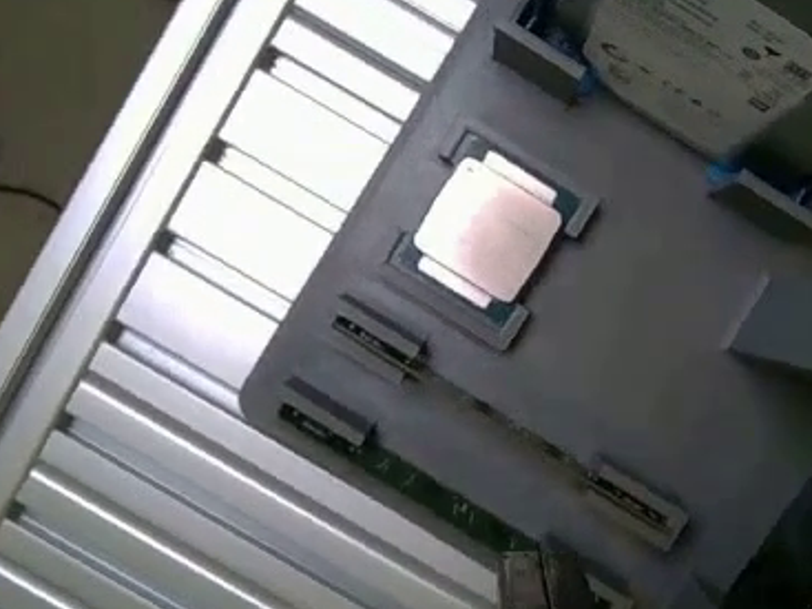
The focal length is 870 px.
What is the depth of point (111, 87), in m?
1.13
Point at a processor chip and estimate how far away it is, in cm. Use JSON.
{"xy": [487, 231], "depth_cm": 30.7}
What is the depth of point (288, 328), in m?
0.33
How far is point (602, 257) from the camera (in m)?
0.32
